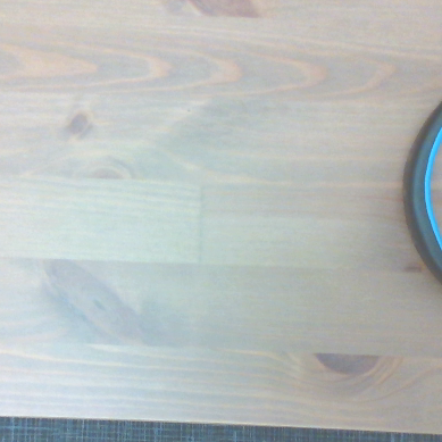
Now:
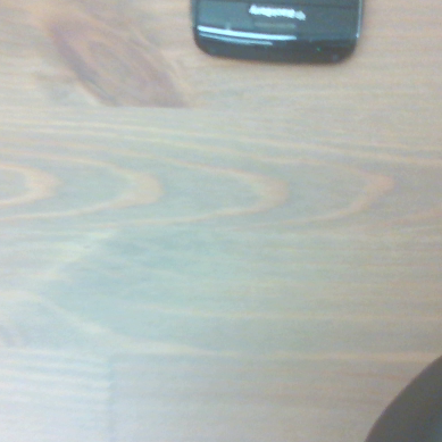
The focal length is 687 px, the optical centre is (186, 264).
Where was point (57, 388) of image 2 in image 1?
[166, 206]
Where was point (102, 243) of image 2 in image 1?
[198, 108]
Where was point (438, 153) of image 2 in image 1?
[424, 51]
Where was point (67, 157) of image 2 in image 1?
[176, 49]
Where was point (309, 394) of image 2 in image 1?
[335, 211]
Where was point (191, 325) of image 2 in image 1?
[257, 164]
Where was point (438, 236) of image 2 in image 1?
[423, 106]
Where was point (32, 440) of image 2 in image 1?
[148, 241]
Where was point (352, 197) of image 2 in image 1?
[368, 79]
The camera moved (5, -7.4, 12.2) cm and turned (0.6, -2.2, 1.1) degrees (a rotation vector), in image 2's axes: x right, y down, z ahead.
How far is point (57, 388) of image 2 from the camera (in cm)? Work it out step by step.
Match in image 1: (166, 206)
Lens distortion: small
Without the rotation = (166, 206) rotated by (-0.6, 2.2, -1.1) degrees = (191, 213)
Shift in y = 213 − 388 = -175 px
Pixels from centre = 213 − 264 = -51 px
Depth = (focal length × move down − pixels from centre × move ahead) ÷ shift = (687 × (-7.4) − (-51) × 12.2) ÷ (-175) = (-5083.8 − (-622.2)) ÷ (-175) = -4461.6 ÷ (-175) = 25.5 cm
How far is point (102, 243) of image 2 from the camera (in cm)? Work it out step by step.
Match in image 1: (198, 108)
Lens distortion: small
Without the rotation = (198, 108) rotated by (-0.6, 2.2, -1.1) degrees = (221, 115)
Shift in y = 115 − 243 = -128 px
Pixels from centre = 115 − 264 = -149 px
Depth = (focal length × move down − pixels from centre × move ahead) ÷ shift = (687 × (-7.4) − (-149) × 12.2) ÷ (-128) = (-5083.8 − (-1817.8)) ÷ (-128) = -3266 ÷ (-128) = 25.5 cm
